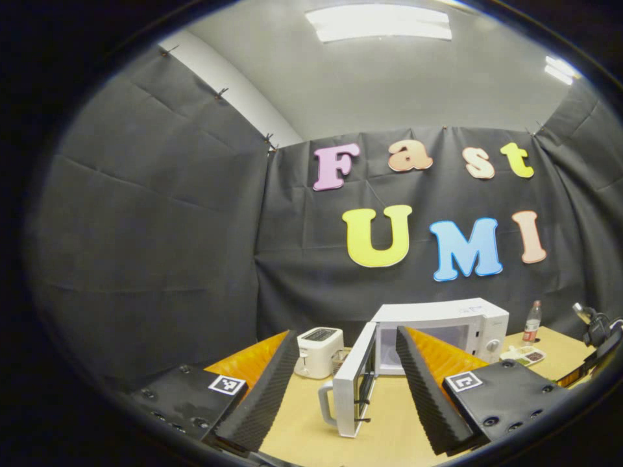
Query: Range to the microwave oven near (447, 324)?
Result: I'd say 443 millimetres.
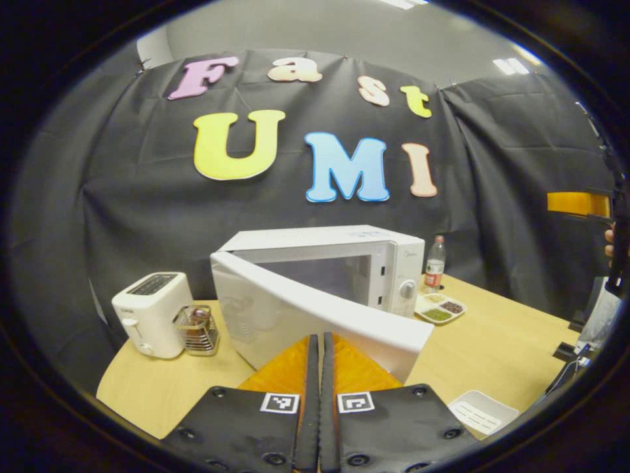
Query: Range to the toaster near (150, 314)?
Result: I'd say 291 millimetres.
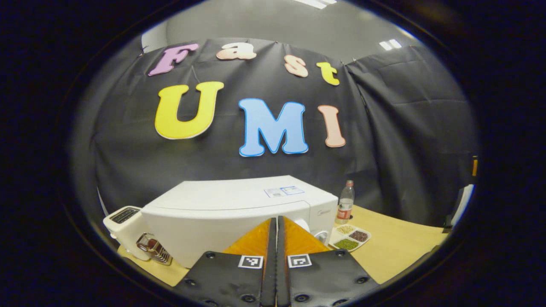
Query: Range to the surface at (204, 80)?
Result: I'd say 531 millimetres.
